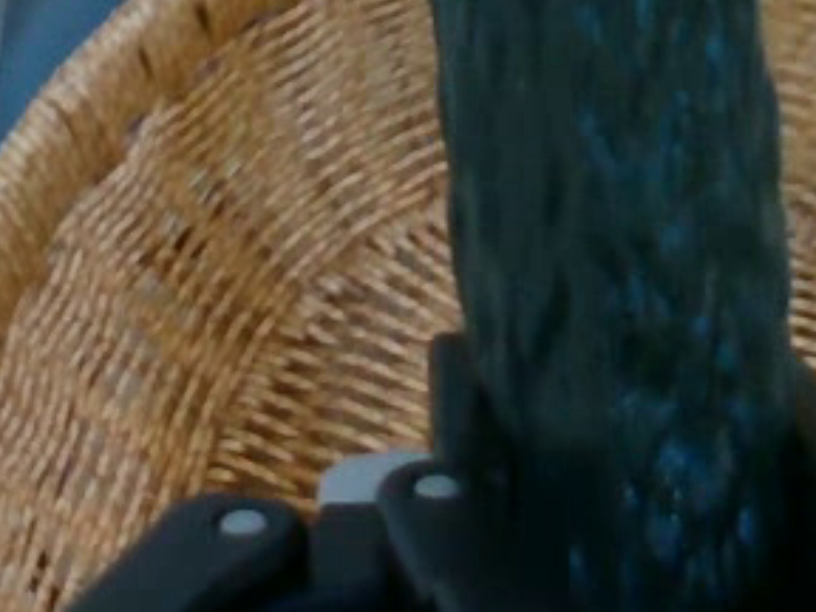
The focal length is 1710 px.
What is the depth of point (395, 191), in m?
0.380
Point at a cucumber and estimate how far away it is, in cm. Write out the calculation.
Pixel: (613, 24)
Edges: (437, 85), (765, 70)
Size in the image = √((765 − 437)² + (85 − 70)²) = 328 px
True size ≈ 2.8 cm
Depth = focal length × true size ÷ size in the image = 1710 × 2.8 ÷ 328 = 14.6 cm
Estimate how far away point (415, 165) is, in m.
0.380
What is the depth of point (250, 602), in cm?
12.8
